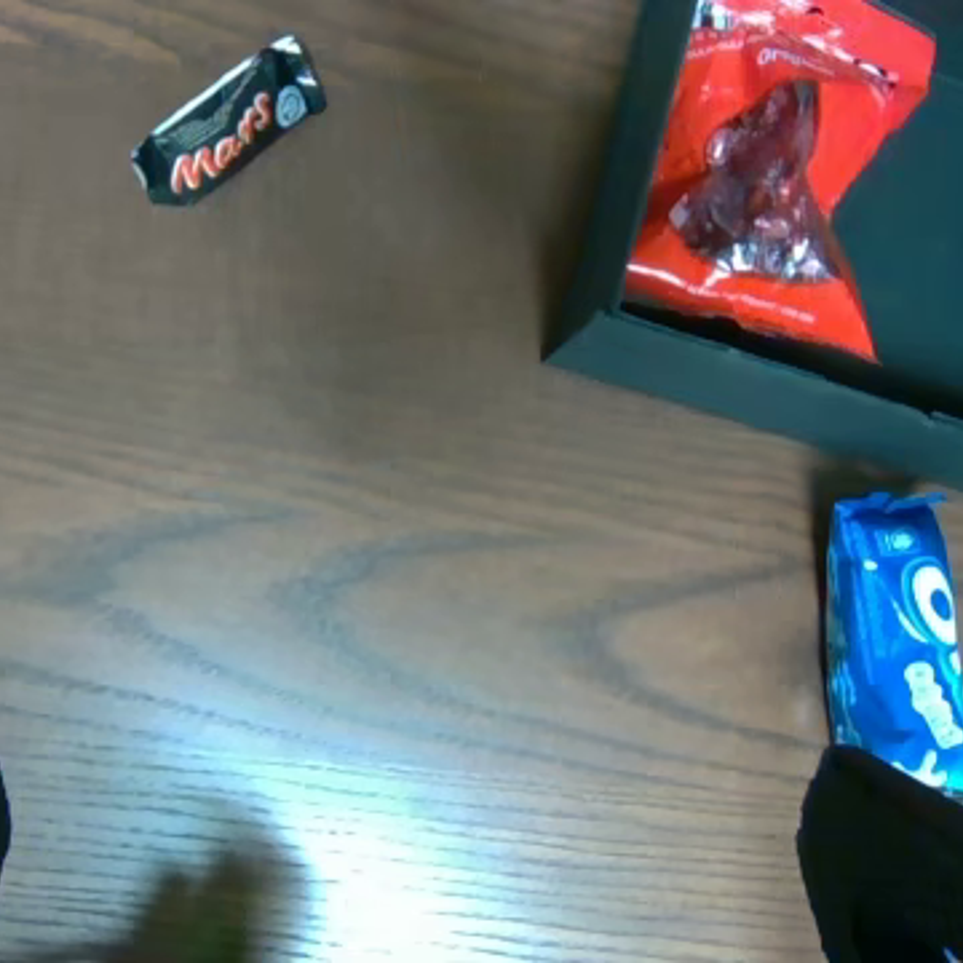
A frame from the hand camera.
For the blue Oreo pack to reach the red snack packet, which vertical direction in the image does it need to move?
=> Up.
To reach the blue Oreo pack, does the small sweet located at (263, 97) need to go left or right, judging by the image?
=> Right.
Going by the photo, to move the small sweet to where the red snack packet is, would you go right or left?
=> Right.
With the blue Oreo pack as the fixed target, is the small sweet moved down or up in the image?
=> Down.
